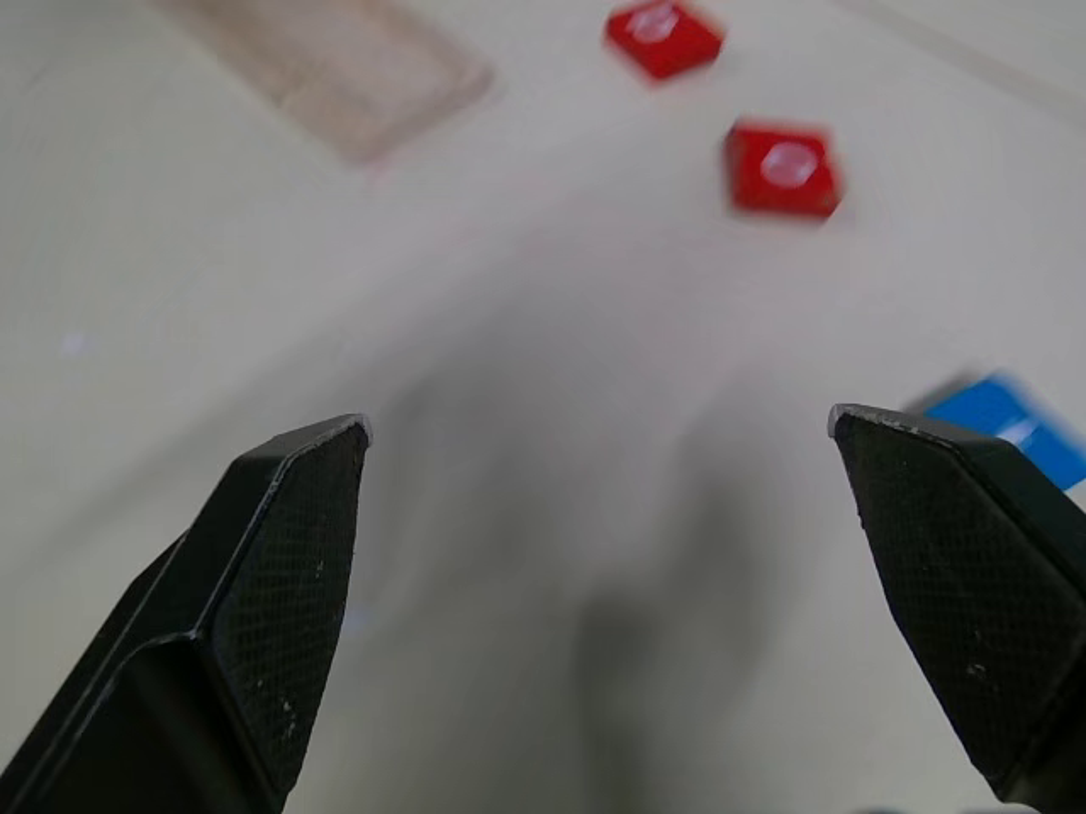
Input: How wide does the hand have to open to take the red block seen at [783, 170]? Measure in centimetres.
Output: 3.5
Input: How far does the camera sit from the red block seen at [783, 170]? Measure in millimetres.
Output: 207
